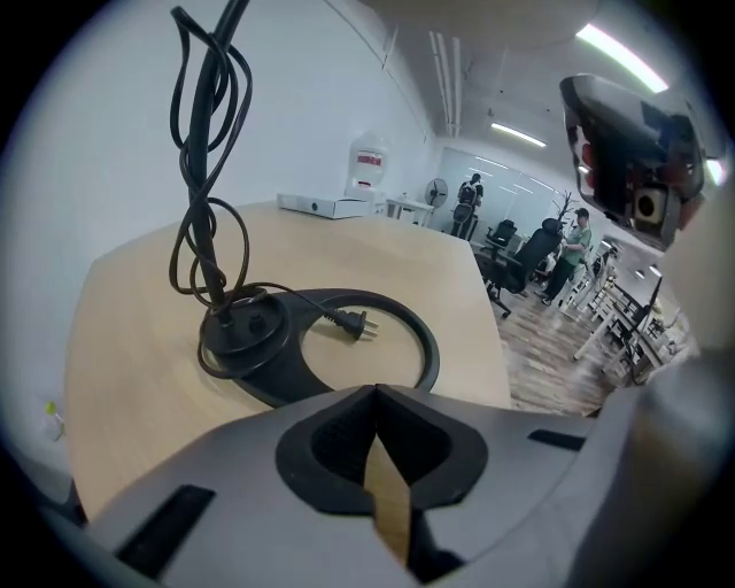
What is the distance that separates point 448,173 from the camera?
11.892 ft

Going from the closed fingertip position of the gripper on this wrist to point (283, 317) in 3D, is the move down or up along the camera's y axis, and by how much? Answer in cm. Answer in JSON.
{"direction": "up", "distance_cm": 3.5}

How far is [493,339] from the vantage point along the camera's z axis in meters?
0.20

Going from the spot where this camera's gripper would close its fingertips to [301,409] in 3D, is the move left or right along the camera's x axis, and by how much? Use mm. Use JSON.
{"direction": "left", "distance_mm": 41}

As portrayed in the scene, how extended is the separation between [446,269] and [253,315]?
36.4 centimetres

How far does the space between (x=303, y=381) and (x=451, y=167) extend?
5191mm

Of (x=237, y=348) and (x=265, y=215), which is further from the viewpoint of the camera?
(x=265, y=215)

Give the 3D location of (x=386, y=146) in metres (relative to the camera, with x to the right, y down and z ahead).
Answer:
(0.139, -1.258, 1.175)

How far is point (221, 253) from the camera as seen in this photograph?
271 mm

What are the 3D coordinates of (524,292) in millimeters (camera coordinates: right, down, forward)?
(2567, -71, 2315)

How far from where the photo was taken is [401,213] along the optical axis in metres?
2.78

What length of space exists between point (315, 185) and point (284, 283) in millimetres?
1173

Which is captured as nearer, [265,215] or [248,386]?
[248,386]

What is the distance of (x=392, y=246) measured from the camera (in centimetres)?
42.3

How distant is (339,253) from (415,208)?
2139 millimetres

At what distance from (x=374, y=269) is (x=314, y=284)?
0.11 m

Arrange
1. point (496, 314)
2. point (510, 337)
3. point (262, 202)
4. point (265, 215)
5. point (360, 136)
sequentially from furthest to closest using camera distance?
point (496, 314) > point (510, 337) > point (360, 136) > point (262, 202) > point (265, 215)

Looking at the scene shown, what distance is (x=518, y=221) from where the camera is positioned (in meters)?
3.41

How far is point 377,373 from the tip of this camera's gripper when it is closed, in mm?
35

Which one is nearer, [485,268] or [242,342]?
[242,342]

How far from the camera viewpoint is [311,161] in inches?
36.81

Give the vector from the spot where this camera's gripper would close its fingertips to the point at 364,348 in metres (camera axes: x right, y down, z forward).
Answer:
(-0.013, -0.003, 0.052)

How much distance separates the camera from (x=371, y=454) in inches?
3.60

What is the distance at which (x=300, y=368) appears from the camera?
4.64 inches

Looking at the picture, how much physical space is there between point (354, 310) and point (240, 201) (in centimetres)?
90.2

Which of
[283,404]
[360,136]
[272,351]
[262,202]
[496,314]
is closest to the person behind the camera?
[283,404]

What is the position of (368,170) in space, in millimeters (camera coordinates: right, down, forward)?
(-15, -1069, 1274)
